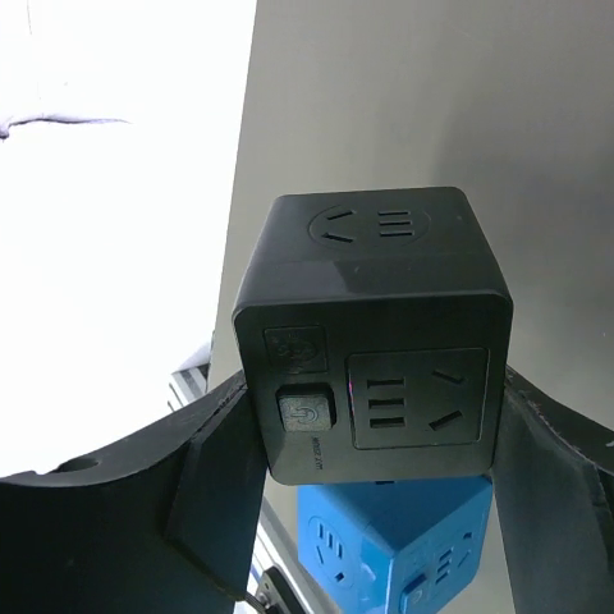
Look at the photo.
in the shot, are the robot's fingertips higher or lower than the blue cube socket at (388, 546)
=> higher
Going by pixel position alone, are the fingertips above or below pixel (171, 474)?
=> above
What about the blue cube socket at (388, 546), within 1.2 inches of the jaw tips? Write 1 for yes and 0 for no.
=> 0
